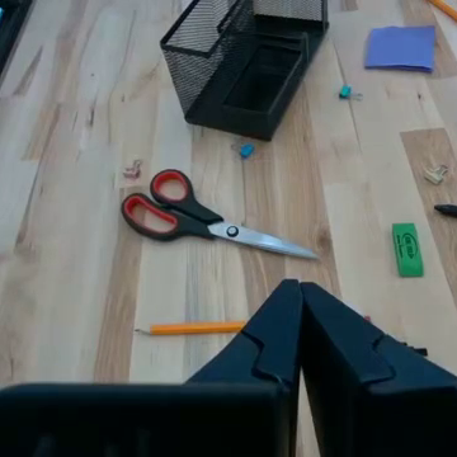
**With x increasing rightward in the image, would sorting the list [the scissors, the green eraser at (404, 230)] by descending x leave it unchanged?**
No.

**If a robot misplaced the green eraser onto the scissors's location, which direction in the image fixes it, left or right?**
Right.

